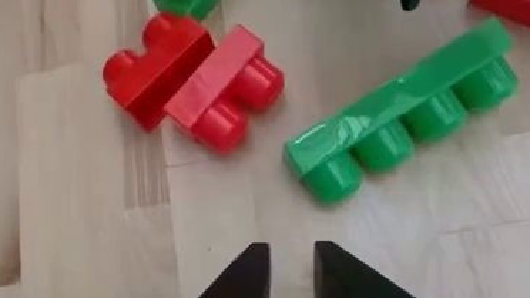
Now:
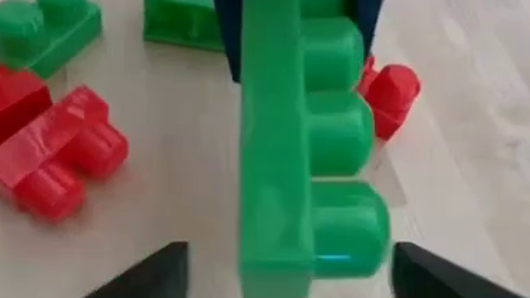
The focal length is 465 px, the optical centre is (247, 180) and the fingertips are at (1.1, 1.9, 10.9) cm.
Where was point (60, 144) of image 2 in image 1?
[224, 85]
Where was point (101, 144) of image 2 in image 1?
[260, 80]
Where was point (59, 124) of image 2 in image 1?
[221, 67]
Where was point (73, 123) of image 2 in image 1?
[233, 64]
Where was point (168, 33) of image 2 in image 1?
out of view
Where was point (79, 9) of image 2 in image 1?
out of view
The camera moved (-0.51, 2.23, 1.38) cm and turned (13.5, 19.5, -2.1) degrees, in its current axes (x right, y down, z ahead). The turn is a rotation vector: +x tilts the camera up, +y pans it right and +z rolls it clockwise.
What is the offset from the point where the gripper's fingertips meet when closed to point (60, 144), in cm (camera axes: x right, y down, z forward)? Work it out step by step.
Match in image 1: (224, 85)
Lens distortion: small
Without the rotation = (224, 85) rotated by (-13.5, -19.5, 2.1) degrees = (59, 190)
Parallax in y = 190 − 144 = 46 px
Pixels from centre = 190 − 180 = 10 px
Depth = (focal length × move down − pixels from centre × move ahead) / parallax = (465 × 2.23 − 10 × 1.38) / 46 = (1036.95 − 13.8) / 46 = 1023.15 / 46 = 22.2 cm
Right of the camera = (x − centre x) × depth / focal length = (60 − 247) × 22.2 / 465 = -8.9 cm
Down from the camera = (y − centre y) × depth / focal length = (144 − 180) × 22.2 / 465 = -1.7 cm
From the fingertips = (right, down, depth) − fingertips = (-8.9, -1.7, 22.2) − (1.1, 1.9, 10.9) = (-10.0, -3.6, 11.3) cm
Between the fingers? no
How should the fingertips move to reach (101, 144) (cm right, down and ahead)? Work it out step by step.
Match in image 1: (260, 80)
Lens distortion: small
Without the rotation = (260, 80) rotated by (-13.5, -19.5, 2.1) degrees = (99, 188)
Parallax in y = 188 − 144 = 44 px
Pixels from centre = 188 − 180 = 8 px
Depth = (focal length × move down − pixels from centre × move ahead) / parallax = (465 × 2.23 − 8 × 1.38) / 44 = (1036.95 − 11.04) / 44 = 1025.91 / 44 = 23.3 cm
Right of the camera = (x − centre x) × depth / focal length = (101 − 247) × 23.3 / 465 = -7.3 cm
Down from the camera = (y − centre y) × depth / focal length = (144 − 180) × 23.3 / 465 = -1.8 cm
From the fingertips = (right, down, depth) − fingertips = (-7.3, -1.8, 23.3) − (1.1, 1.9, 10.9) = (-8.4, -3.7, 12.4) cm
Between the fingers? no
